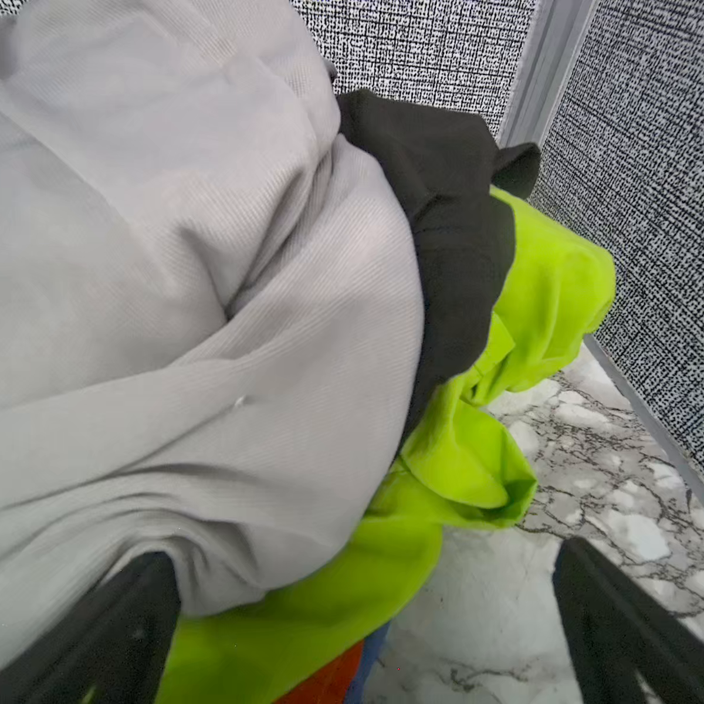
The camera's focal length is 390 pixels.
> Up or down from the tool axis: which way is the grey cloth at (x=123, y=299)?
Up.
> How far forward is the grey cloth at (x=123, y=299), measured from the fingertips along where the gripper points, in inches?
~0.9 inches.
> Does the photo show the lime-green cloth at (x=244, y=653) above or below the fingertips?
Below.
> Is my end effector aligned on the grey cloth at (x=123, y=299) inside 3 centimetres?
No.
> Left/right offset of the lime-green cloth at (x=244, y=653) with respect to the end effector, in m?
0.033 metres left.
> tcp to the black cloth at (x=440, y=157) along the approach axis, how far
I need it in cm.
~9.1 centimetres.
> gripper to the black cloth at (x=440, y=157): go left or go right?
Right.
